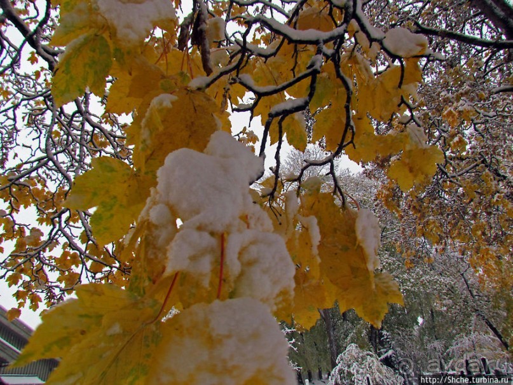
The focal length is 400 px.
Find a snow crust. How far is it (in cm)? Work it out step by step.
Position in the image: (223, 347)
Edge pixels: (156, 352), (287, 343)
Apparent size = √((287 - 156)² + (352 - 343)²) = 131 px
Physical size ≈ 10.6 cm
Depth = focal length · physical size / apparent size = 400 · 10.6 / 131 = 32.4 cm
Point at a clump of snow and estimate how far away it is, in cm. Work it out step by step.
Position in the image: (218, 221)
Edge pixels: (174, 151), (274, 309)
Apparent size = √((274 - 174)² + (309 - 151)²) = 187 px
Physical size ≈ 17.6 cm
Depth = focal length · physical size / apparent size = 400 · 17.6 / 187 = 37.6 cm
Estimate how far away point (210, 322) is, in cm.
33.3
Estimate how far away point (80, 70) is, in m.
0.496
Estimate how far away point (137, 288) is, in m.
0.373
